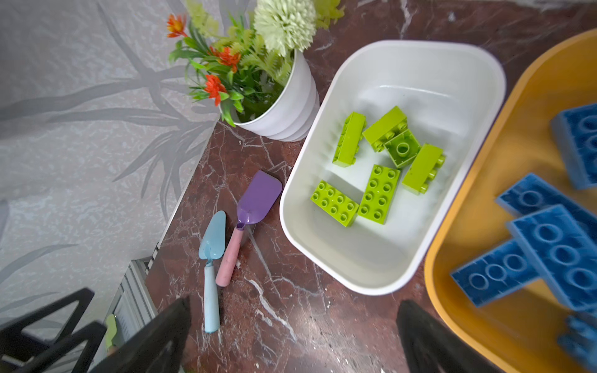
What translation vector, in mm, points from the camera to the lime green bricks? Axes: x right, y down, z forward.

(107, 7, 256)

